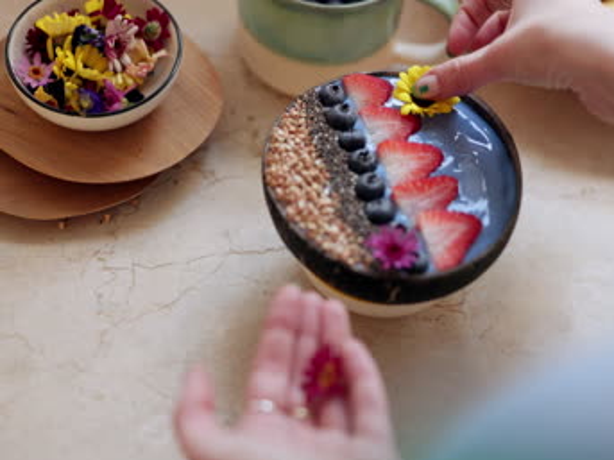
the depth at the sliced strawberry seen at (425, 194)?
643 millimeters
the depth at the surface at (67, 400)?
654 millimeters
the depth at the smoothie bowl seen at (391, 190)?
644 millimeters
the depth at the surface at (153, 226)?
717 millimeters
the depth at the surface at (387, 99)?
679 millimeters
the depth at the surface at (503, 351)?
698 millimeters
